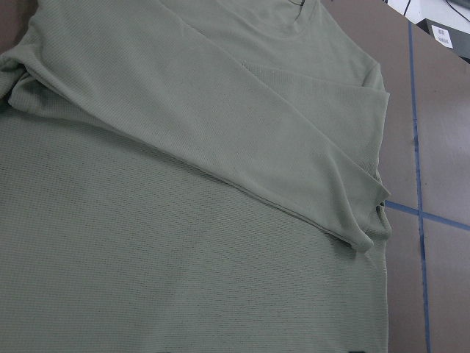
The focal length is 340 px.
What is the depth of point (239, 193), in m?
0.39
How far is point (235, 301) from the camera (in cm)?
36.1
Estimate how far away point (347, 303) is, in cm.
44.3
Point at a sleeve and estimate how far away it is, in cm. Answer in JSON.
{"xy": [123, 59], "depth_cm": 35.2}
